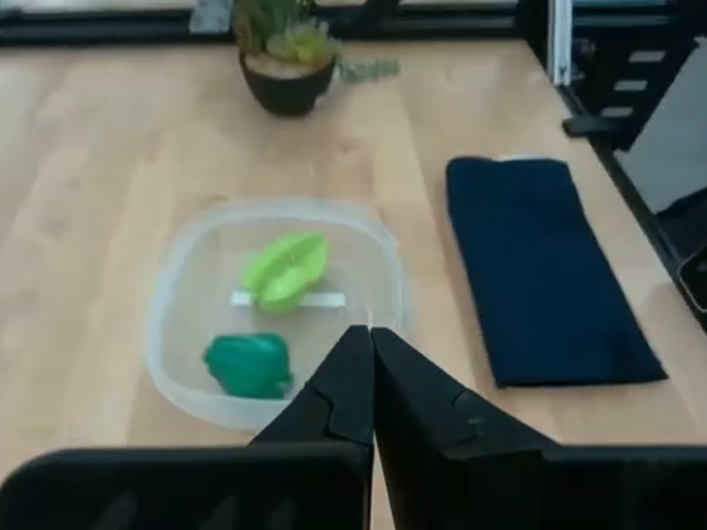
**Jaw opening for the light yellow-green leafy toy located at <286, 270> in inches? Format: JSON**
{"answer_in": 1.7}

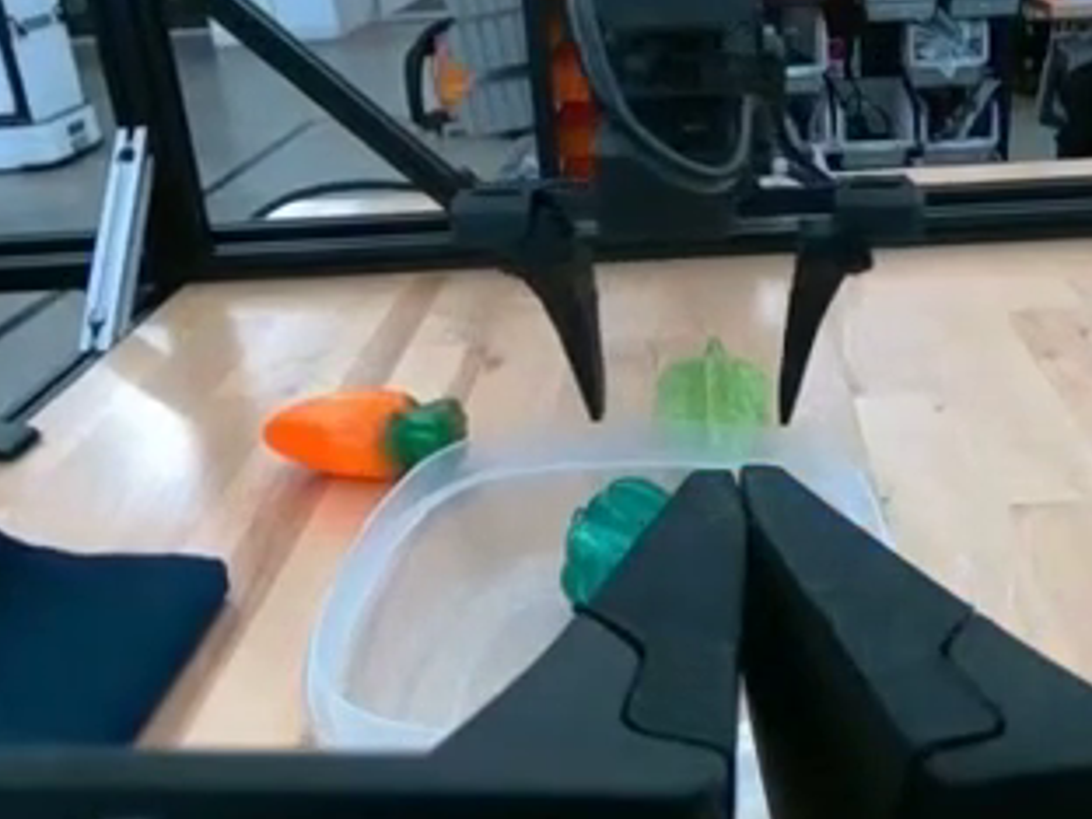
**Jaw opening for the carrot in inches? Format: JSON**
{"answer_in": 1.6}

